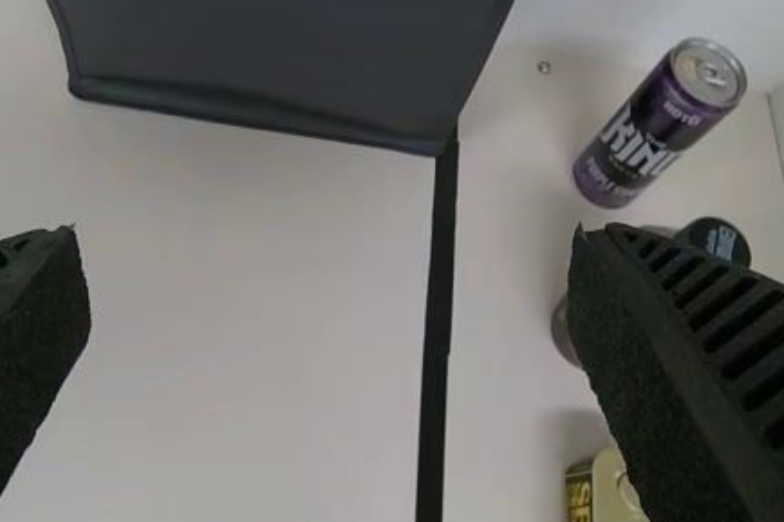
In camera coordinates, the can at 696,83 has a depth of 18.0 inches.
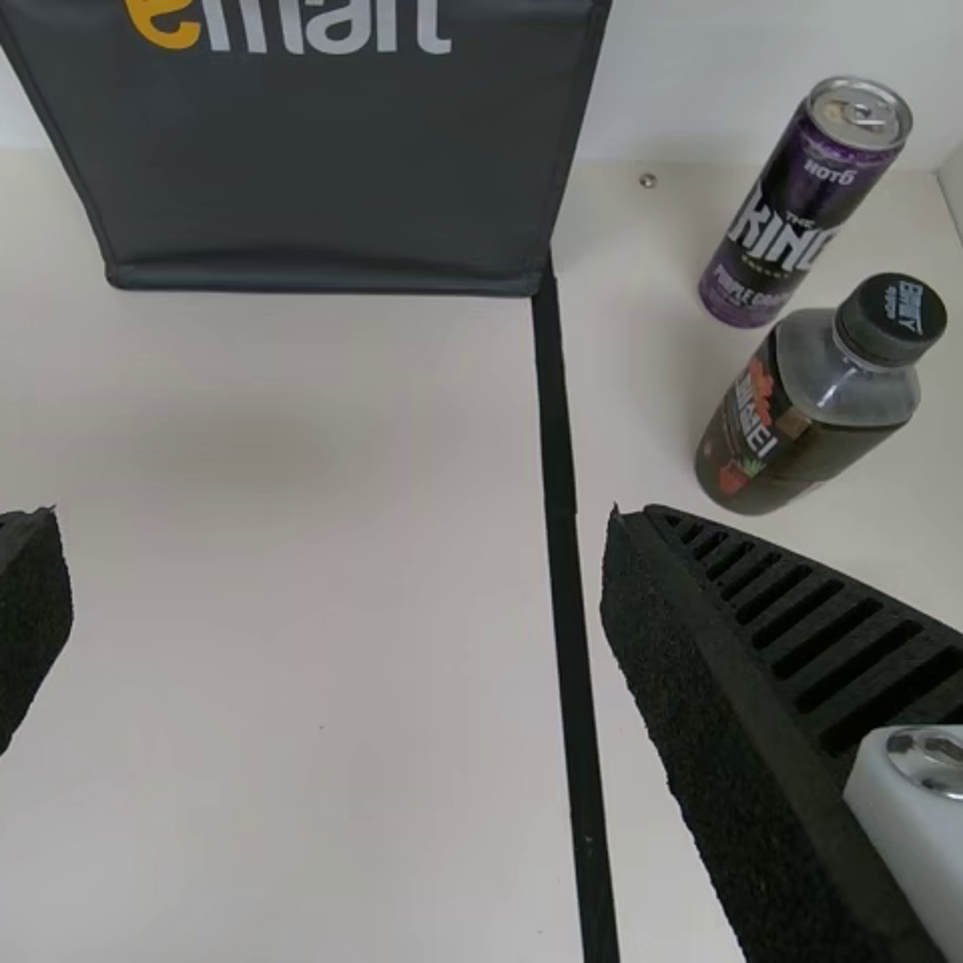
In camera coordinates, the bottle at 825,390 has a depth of 14.4 inches.
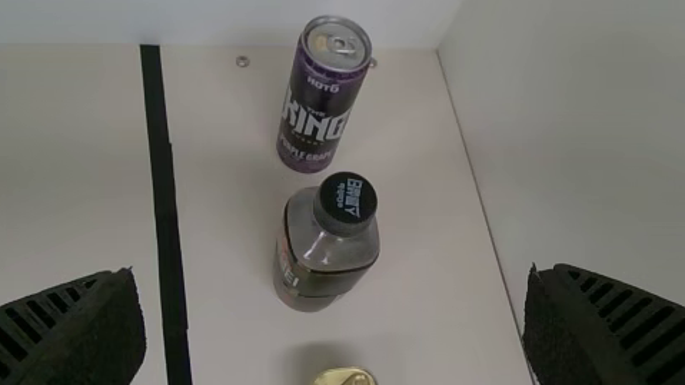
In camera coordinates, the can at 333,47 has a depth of 16.6 inches.
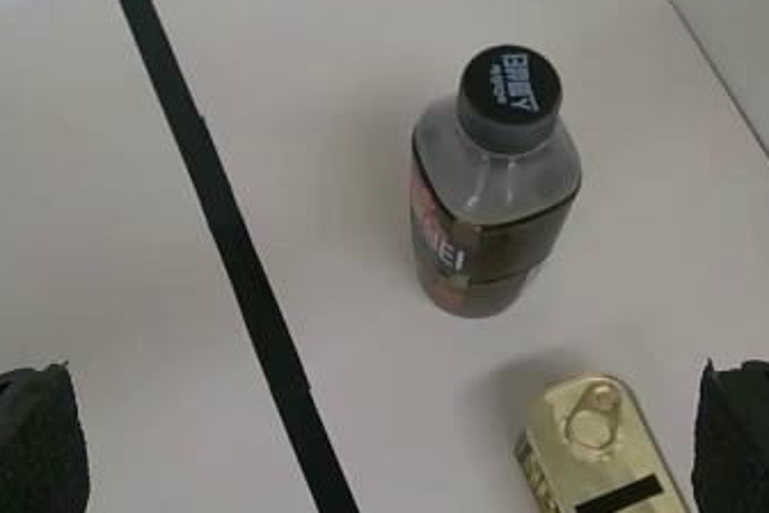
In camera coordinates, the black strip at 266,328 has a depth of 18.7 inches.
